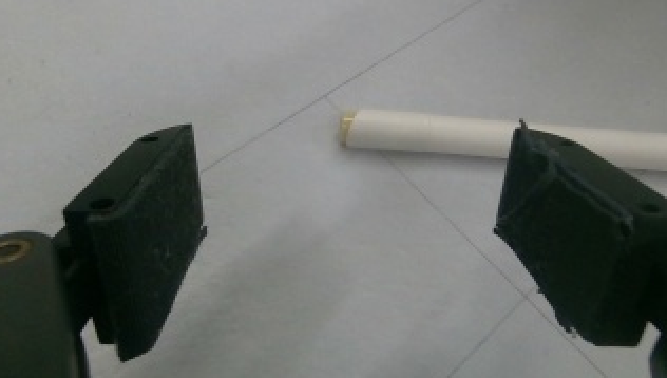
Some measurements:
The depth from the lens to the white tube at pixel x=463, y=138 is 154 mm.
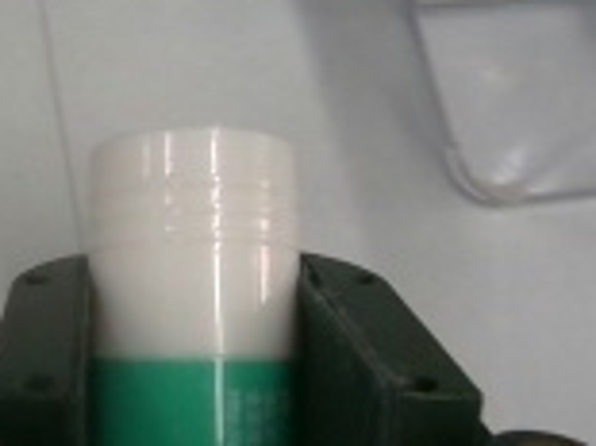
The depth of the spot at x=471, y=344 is 155 mm.
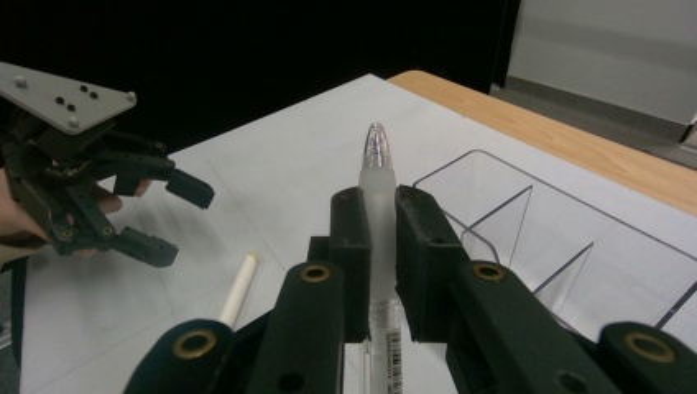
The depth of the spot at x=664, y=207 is 307 mm.
